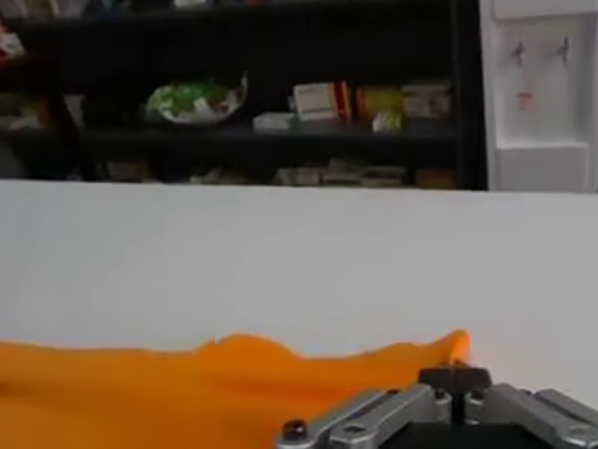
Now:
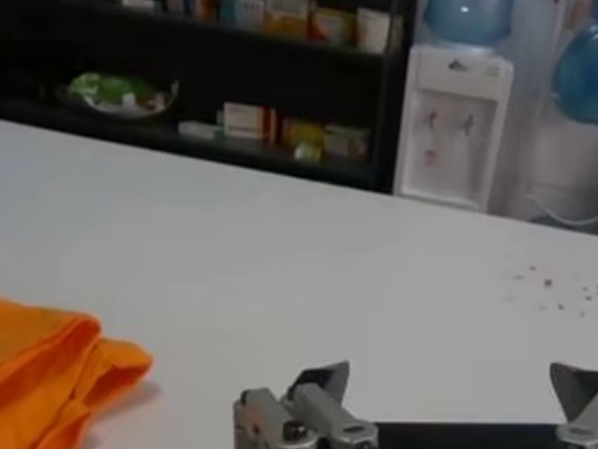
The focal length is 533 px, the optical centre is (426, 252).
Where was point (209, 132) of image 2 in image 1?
[283, 121]
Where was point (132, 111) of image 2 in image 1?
[207, 116]
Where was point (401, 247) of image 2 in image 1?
[482, 287]
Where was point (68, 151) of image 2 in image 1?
[67, 208]
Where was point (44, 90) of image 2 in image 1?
[127, 114]
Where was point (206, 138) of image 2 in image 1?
[281, 129]
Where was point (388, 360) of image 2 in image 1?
out of view
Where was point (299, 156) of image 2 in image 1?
[377, 129]
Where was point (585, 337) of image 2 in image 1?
out of view
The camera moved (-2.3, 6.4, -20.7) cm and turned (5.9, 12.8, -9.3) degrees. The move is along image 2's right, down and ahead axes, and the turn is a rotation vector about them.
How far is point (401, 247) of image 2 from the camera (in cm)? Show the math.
In image 1: (482, 287)
Lens distortion: small
With the camera's turn undone = (482, 287) rotated by (-5.9, -12.8, 9.3) degrees = (352, 342)
Shift in y = 342 - 247 = 95 px
Pixels from centre = 342 - 252 = 90 px
Depth = (focal length · move down - pixels from centre · move ahead) / shift = (533 · 6.4 - 90 · (-20.7)) / 95 = (3411.2 - (-1863)) / 95 = 5274.2 / 95 = 55.5 cm
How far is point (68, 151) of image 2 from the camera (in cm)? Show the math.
In image 1: (67, 208)
Lens distortion: small
With the camera's turn undone = (67, 208) rotated by (-5.9, -12.8, 9.3) degrees = (-124, 180)
Shift in x = -124 - 68 = -192 px
Pixels from centre = -124 - 426 = -550 px
Depth = (focal length · move right - pixels from centre · move ahead) / shift = (533 · (-2.3) - (-550) · (-20.7)) / (-192) = (-1225.9 - 11385) / (-192) = -12610.9 / (-192) = 65.7 cm
